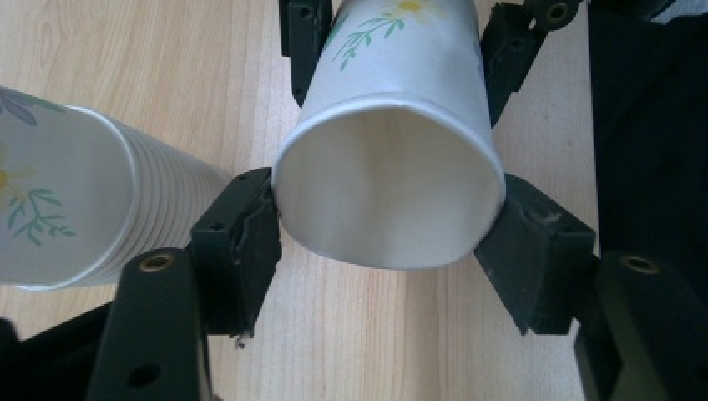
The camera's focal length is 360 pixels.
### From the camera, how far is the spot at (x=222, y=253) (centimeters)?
The camera is 7.5 cm from the spot at (x=222, y=253).

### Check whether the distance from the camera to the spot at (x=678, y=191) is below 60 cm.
yes

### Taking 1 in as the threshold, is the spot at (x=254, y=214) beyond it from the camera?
yes

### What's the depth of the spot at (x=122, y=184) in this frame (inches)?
Somewhere near 5.2 in.

